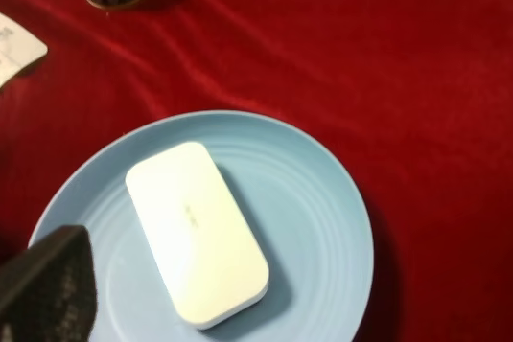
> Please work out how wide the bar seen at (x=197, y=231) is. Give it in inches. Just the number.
2.4
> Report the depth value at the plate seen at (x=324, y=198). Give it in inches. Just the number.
16.1
